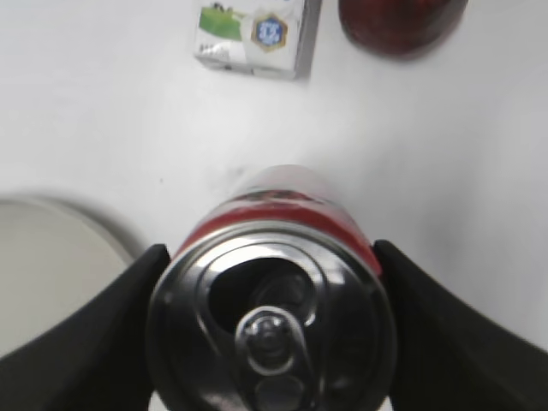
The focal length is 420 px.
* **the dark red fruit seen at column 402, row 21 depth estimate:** 0.227 meters
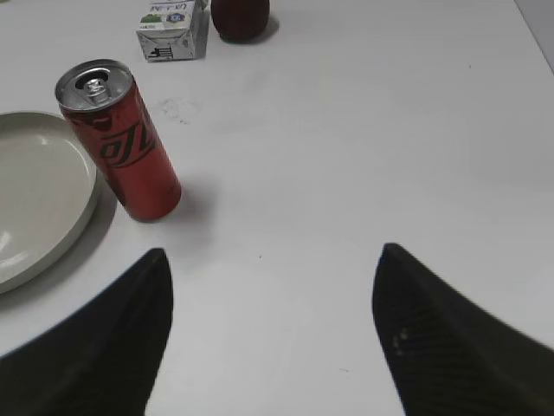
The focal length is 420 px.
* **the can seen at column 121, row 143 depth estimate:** 0.312 meters
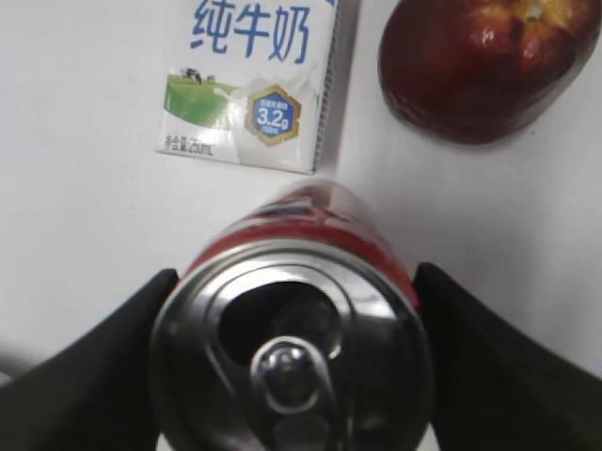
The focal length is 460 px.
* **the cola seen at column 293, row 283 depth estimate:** 0.087 meters
